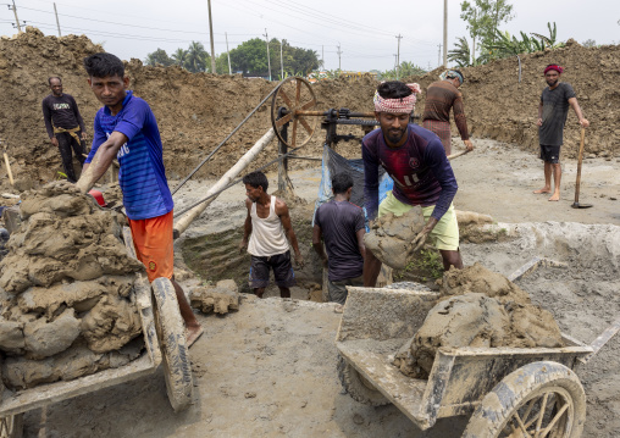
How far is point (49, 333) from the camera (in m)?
1.792
